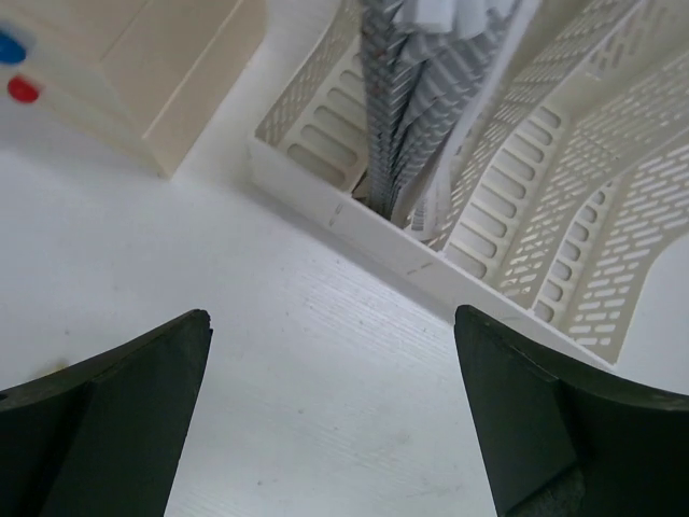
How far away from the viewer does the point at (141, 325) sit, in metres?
about 0.342 m
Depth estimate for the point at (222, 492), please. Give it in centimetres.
about 33.3 cm
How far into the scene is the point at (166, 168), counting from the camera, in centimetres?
about 34.8 cm
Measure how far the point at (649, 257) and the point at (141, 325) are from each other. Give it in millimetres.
about 418 mm
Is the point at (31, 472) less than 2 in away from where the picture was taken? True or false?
false
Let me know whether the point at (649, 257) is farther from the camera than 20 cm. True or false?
true
